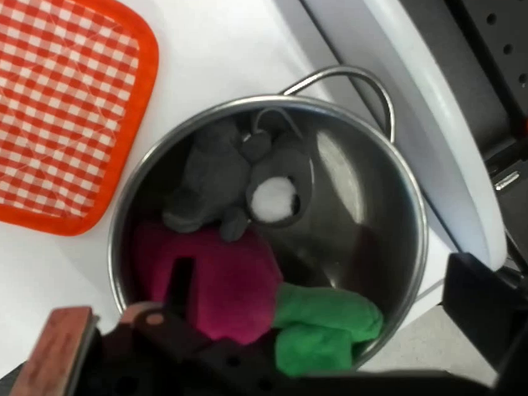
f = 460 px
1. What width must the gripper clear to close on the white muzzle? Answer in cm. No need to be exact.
roughly 2 cm
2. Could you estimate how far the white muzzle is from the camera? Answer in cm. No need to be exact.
roughly 20 cm
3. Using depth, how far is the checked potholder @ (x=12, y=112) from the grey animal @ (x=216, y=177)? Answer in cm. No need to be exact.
roughly 10 cm
